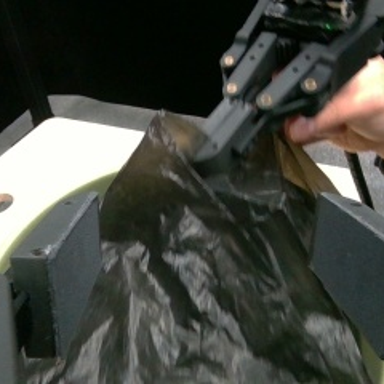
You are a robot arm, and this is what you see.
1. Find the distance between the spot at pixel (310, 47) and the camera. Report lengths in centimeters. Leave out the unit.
18.5
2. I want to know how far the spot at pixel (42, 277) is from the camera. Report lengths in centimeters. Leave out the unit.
6.6
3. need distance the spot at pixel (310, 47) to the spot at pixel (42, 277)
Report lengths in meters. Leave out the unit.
0.177
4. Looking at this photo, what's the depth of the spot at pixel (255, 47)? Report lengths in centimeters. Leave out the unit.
20.4
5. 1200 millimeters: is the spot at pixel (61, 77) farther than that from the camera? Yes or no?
Yes.
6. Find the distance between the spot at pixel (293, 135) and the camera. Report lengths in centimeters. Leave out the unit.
20.1
